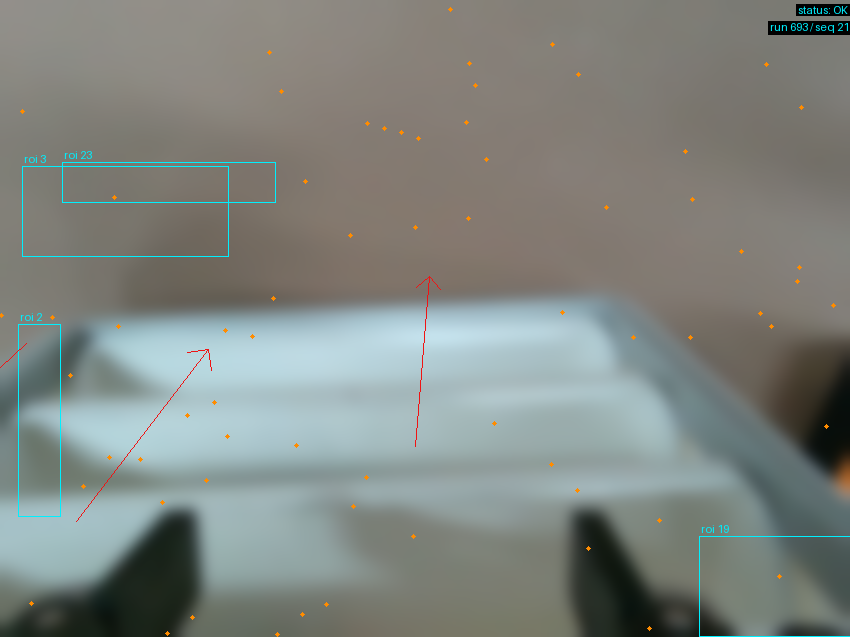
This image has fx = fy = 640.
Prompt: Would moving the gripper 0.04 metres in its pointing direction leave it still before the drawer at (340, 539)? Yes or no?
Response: No

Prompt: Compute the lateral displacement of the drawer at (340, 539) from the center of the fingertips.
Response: 0.016 metres left

